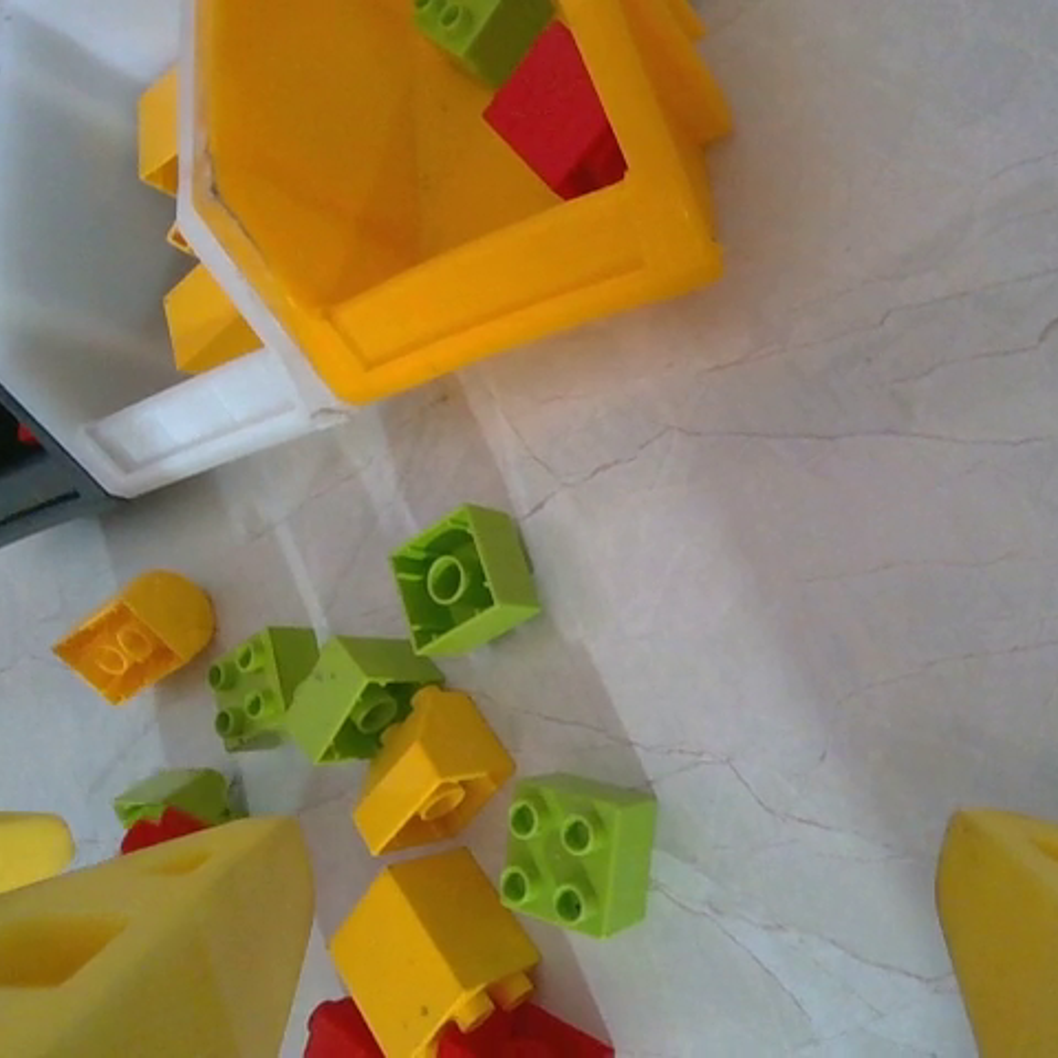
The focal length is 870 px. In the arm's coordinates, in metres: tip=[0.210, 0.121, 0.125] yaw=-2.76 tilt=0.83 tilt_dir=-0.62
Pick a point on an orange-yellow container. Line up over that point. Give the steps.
Orange-yellow container: pixel (384, 225)
Going straight down, the gripper lands at: (888, 782)
Gap right in the picture: about -0.143 m
Gap up in the picture: about 0.174 m
Picture right, in the arm's axes = (cos(yaw), sin(yaw)) = (cos(-2.76), sin(-2.76)) = (-0.928, -0.372)
Picture up, in the arm's axes = (-sin(yaw), cos(yaw)) = (0.372, -0.928)
Move = gap right * picture right + gap up * picture up = -0.143 * (-0.928, -0.372) + 0.174 * (0.372, -0.928) = (0.197, -0.108) m
Goal = tip + move = (0.210, 0.121) + (0.197, -0.108) = (0.407, 0.013) m
Distance to move = sqrt(0.197^2 + (-0.108)^2) = 0.225 m
Lined up before the move (within 0.02 m)? 0.225 >= 0.02, so no
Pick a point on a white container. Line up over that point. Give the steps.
White container: pixel (76, 263)
Going straight down, the gripper lands at: (888, 782)
Gap right in the picture: about -0.268 m
Gap up in the picture: about 0.182 m
Picture right, in the arm's axes = (cos(yaw), sin(yaw)) = (cos(-2.76), sin(-2.76)) = (-0.928, -0.372)
Picture up, in the arm's axes = (-sin(yaw), cos(yaw)) = (0.372, -0.928)
Move = gap right * picture right + gap up * picture up = -0.268 * (-0.928, -0.372) + 0.182 * (0.372, -0.928) = (0.316, -0.069) m
Goal = tip + move = (0.210, 0.121) + (0.316, -0.069) = (0.526, 0.052) m
Distance to move = sqrt(0.316^2 + (-0.069)^2) = 0.323 m
Lined up before the move (within 0.02 m)? 0.323 >= 0.02, so no
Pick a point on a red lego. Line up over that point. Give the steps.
Red lego: pixel (545, 111)
Going straight down, the gripper lands at: (888, 782)
Gap right in the picture: about -0.064 m
Gap up in the picture: about 0.169 m
Picture right, in the arm's axes = (cos(yaw), sin(yaw)) = (cos(-2.76), sin(-2.76)) = (-0.928, -0.372)
Picture up, in the arm's axes = (-sin(yaw), cos(yaw)) = (0.372, -0.928)
Move = gap right * picture right + gap up * picture up = -0.064 * (-0.928, -0.372) + 0.169 * (0.372, -0.928) = (0.122, -0.133) m
Goal = tip + move = (0.210, 0.121) + (0.122, -0.133) = (0.332, -0.012) m
Distance to move = sqrt(0.122^2 + (-0.133)^2) = 0.180 m
Lined up before the move (within 0.02 m)? 0.180 >= 0.02, so no
